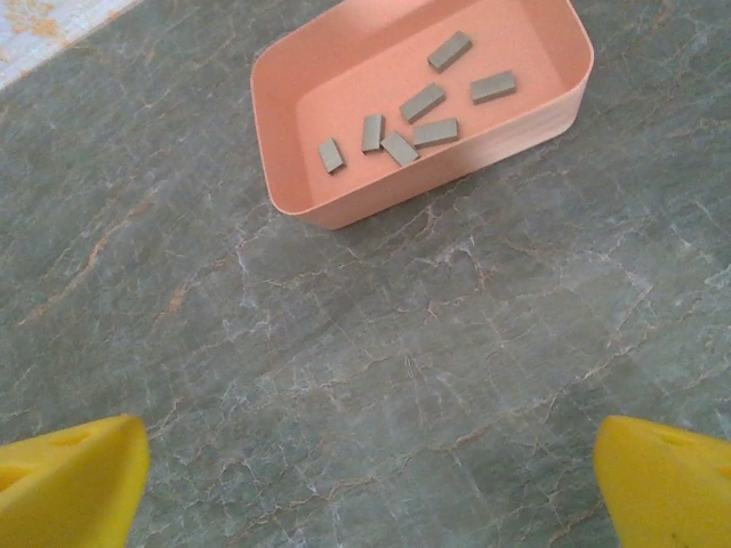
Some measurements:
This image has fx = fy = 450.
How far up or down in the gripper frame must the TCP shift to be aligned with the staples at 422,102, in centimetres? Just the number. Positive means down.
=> -4.5
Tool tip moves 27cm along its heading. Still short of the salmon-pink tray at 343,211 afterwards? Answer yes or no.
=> no
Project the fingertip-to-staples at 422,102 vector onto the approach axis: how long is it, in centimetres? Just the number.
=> 22.8
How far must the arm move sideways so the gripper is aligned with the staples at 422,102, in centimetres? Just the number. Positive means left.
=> -3.2
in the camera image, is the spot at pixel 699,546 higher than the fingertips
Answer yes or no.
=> no
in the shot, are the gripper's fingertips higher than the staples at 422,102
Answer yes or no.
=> no
